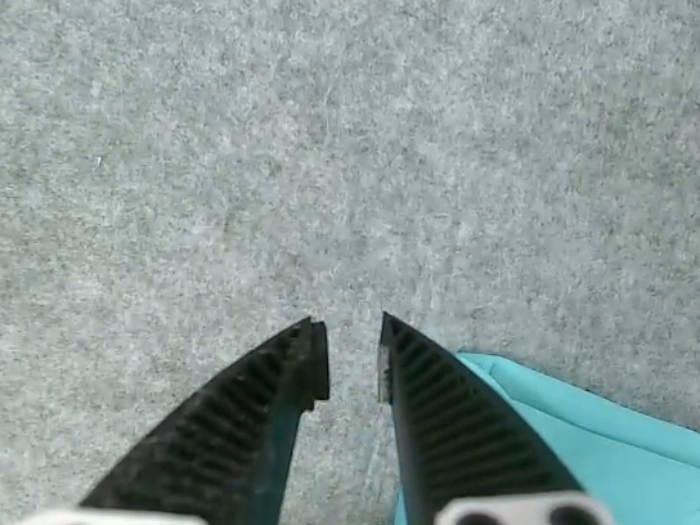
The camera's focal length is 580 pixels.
The vector from point [602, 387] to the teal shirt seen at [575, 444] has a length of 3.4 cm.
Measured from the camera, the teal shirt seen at [575, 444] is 27.3 cm away.
Out of point [602, 387] and point [336, 5], the one further from the camera is point [602, 387].
Of point [328, 88] and point [310, 517], the one with the larger depth is point [310, 517].
Measured from the camera, point [351, 116] is 25.4 cm away.
Between point [328, 88] and point [351, 116], the distance is 1.5 cm.
The distance from the camera to point [430, 178] is 26.1 cm.
